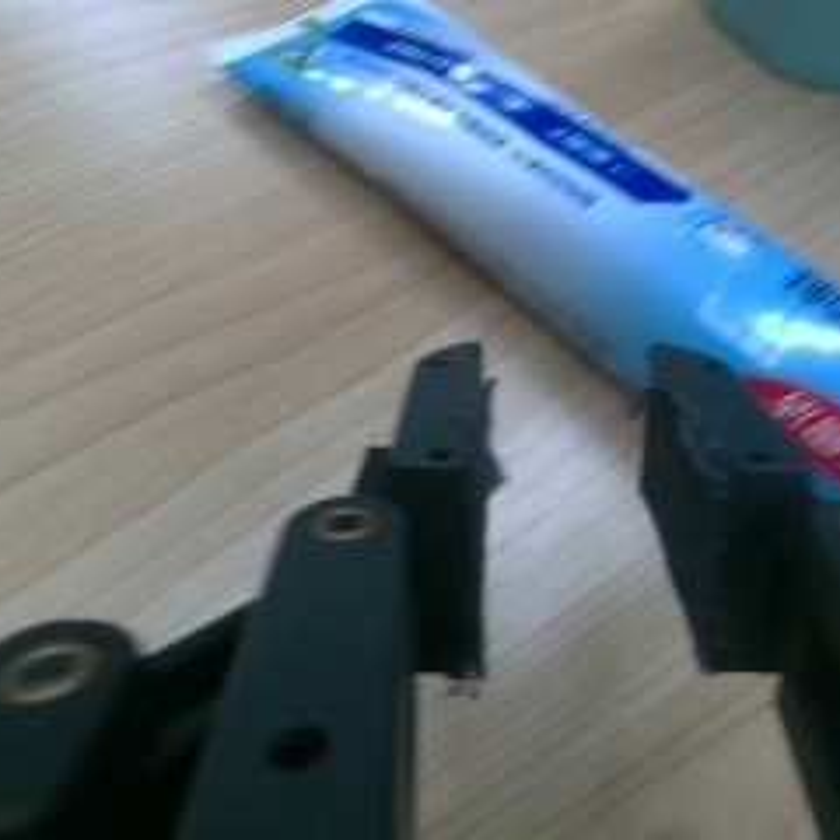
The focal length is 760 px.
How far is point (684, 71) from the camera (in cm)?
21.1
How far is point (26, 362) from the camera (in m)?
0.15
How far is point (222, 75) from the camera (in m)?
0.19
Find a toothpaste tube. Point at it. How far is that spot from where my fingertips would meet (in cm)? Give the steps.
Where the fingertips would meet: at (585, 433), depth ≈ 11.2 cm
Toothpaste tube: at (645, 271), depth ≈ 13.5 cm
Forward = object depth - fingertip depth = 13.5 - 11.2 = 2.3 cm
Right of the fingertips ≈ 1.3 cm
Down from the fingertips ≈ -2.9 cm
Straight-line distance = sqrt(forward^2 + right^2 + down^2) = sqrt(2.3^2 + 1.3^2 + (-2.9)^2) = 3.9 cm
